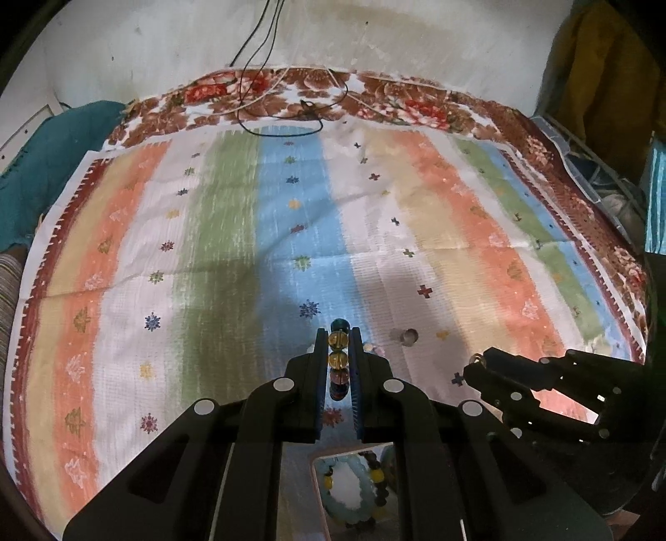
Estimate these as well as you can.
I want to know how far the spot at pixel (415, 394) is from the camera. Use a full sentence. The spot at pixel (415, 394) sits 0.071 meters from the camera.
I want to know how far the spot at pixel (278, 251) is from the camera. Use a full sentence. The spot at pixel (278, 251) sits 0.309 meters from the camera.
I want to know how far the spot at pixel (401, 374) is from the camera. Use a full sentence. The spot at pixel (401, 374) sits 0.242 meters from the camera.
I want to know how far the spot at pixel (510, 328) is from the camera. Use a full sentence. The spot at pixel (510, 328) sits 0.289 meters from the camera.
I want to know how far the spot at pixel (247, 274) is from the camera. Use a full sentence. The spot at pixel (247, 274) sits 0.288 meters from the camera.
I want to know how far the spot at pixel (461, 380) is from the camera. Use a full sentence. The spot at pixel (461, 380) sits 0.241 meters from the camera.
